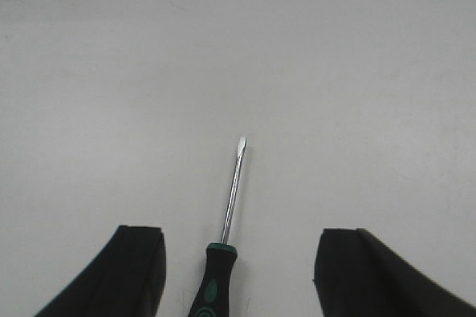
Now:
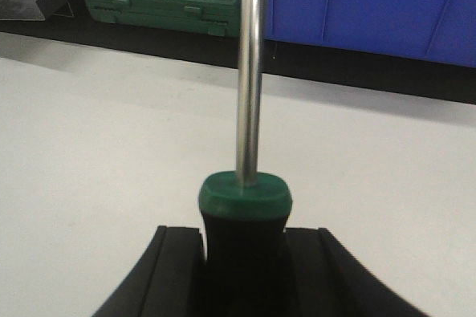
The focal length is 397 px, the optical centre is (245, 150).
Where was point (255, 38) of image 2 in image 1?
moved
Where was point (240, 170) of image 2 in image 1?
moved
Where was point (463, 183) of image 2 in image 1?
[465, 38]
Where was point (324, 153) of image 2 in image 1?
[257, 35]
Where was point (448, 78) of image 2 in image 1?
out of view
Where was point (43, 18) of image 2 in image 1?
out of view
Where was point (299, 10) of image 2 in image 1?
out of view
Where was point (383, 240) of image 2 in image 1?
[360, 152]
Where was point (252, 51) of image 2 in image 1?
moved
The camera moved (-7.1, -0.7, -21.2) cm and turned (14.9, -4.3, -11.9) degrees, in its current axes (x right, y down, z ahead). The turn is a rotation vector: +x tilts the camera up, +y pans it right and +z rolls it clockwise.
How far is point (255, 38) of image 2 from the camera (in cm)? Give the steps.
Same point in image 1: it moved, so can't triangulate
Estimated depth: about 9.9 cm
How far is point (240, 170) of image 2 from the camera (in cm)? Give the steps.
Same point in image 1: it moved, so can't triangulate
Estimated depth: about 10.2 cm
